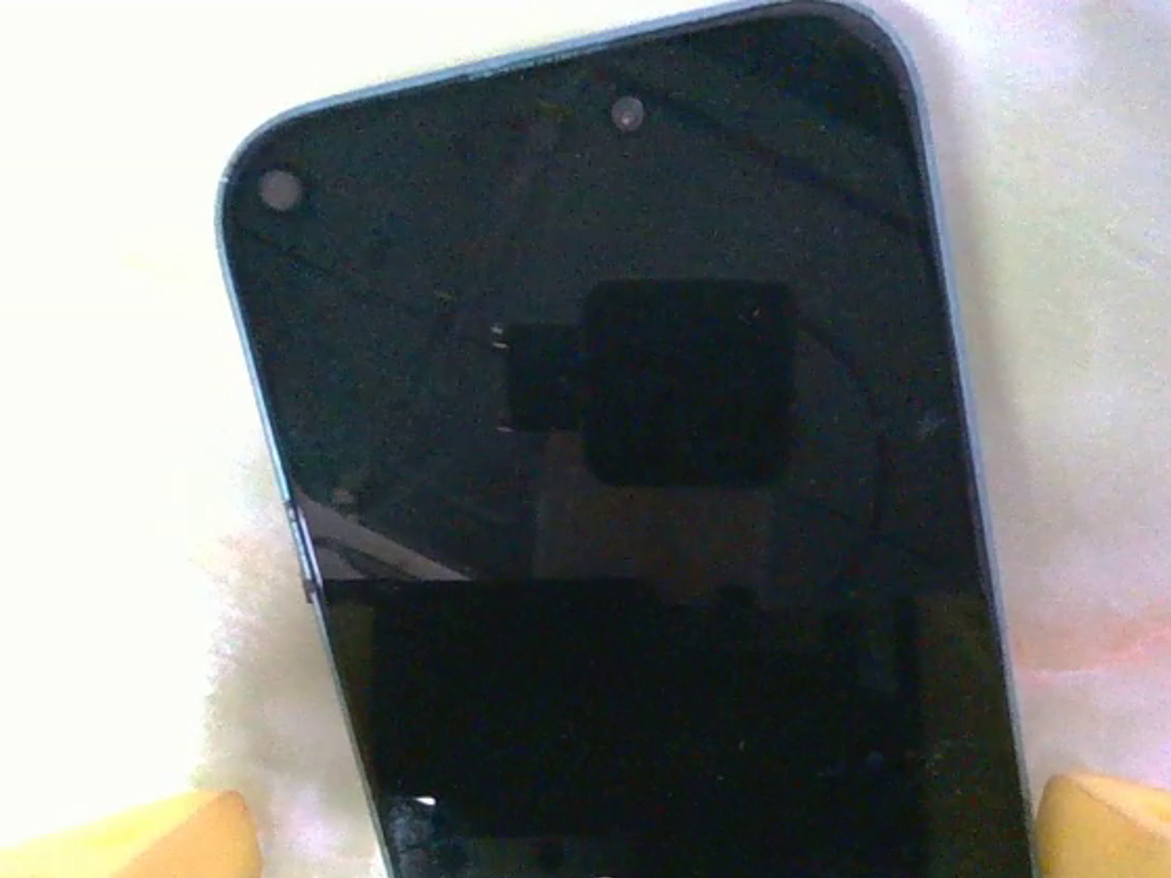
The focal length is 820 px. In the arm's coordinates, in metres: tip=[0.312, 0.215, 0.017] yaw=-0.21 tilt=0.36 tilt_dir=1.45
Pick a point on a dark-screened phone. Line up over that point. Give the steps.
Dark-screened phone: pixel (627, 568)
Where the gripper would land: (645, 819)
Gap right in the image ≈ -0.001 m
Gap up in the image ≈ 0.029 m
Image right, in the arm's axes = (cos(yaw), sin(yaw)) = (cos(-0.21), sin(-0.21)) = (0.978, -0.208)
Image up, in the arm's axes = (-sin(yaw), cos(yaw)) = (0.208, 0.978)
Move = gap right × image right + gap up × image up = -0.001 × (0.978, -0.208) + 0.029 × (0.208, 0.978) = (0.005, 0.029) m
Goal = tip + move = (0.312, 0.215) + (0.005, 0.029) = (0.317, 0.244) m
Distance to move = √(0.005² + 0.029²) = 0.029 m
Lined up to begin with (within 0.02 m)? 0.029 ≥ 0.02, so no
